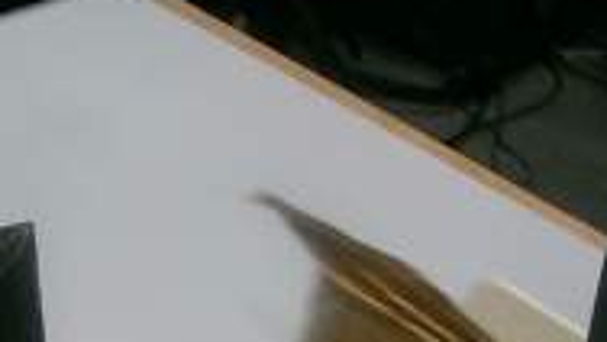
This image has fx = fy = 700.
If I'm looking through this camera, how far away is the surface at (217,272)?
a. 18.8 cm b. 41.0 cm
b
